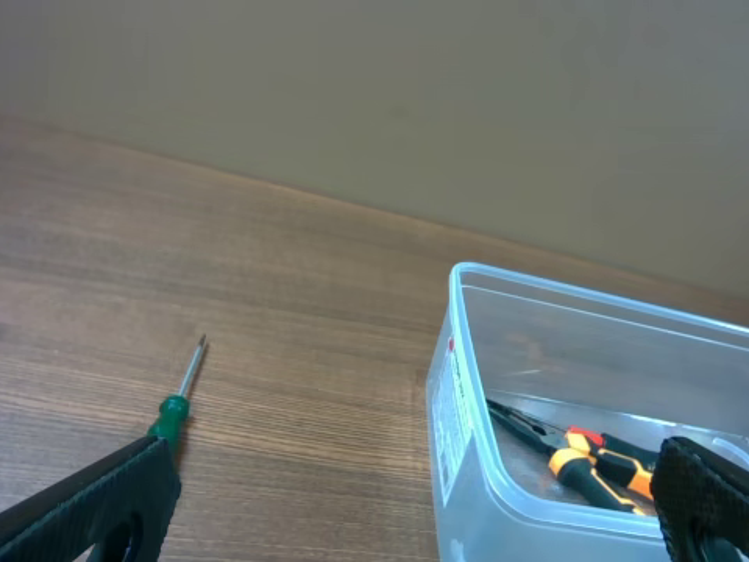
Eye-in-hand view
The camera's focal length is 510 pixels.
To keep a napkin apart from the container @ (x=624, y=367), which side of the photo, left or right, should it be placed on?
left
If the container @ (x=624, y=367) were knocked straight sideways toward the farther of the photo's left and right edges, which edge would it head for, right or left?
left
Nudging the screwdriver @ (x=173, y=411) sideways with fingers on its left side in the camera's view: toward the gripper or away from the gripper?
toward the gripper
